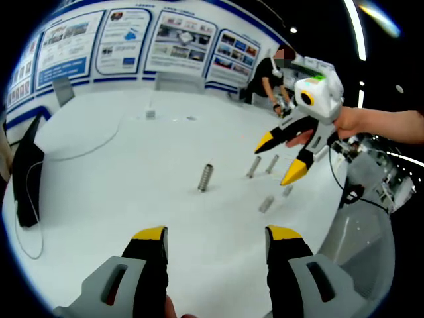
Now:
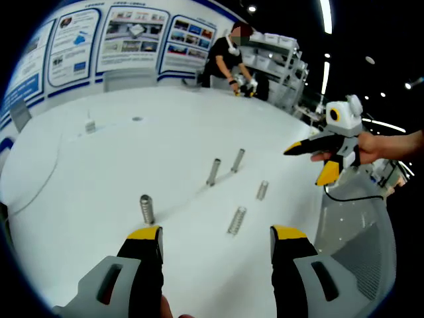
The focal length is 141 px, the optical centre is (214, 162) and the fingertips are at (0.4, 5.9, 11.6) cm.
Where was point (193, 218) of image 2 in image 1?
[234, 195]
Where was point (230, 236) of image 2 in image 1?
[260, 213]
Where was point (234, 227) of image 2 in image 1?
[263, 209]
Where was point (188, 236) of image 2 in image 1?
[229, 206]
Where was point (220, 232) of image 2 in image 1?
[253, 210]
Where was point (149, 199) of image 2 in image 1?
[212, 168]
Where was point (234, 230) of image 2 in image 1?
[263, 210]
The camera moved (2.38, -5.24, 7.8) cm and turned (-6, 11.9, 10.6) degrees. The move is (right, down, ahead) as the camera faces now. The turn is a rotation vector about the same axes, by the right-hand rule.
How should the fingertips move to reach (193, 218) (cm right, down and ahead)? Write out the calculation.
Match in image 1: (234, 195)
Lens distortion: too large to triangulate
Estimated depth ≈ 19.9 cm
Right of the camera ≈ -3.2 cm
Down from the camera ≈ 8.6 cm
Offset = (right, down, depth) - fingertips = (-3.2, 8.6, 19.9) - (0.4, 5.9, 11.6) = (-3.6, 2.7, 8.3) cm
Between the fingers? no
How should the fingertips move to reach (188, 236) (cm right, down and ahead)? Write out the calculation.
Match in image 1: (229, 206)
Lens distortion: too large to triangulate
Estimated depth ≈ 17.5 cm
Right of the camera ≈ -3.6 cm
Down from the camera ≈ 10.3 cm
Offset = (right, down, depth) - fingertips = (-3.6, 10.3, 17.5) - (0.4, 5.9, 11.6) = (-4.0, 4.4, 5.9) cm
Between the fingers? no
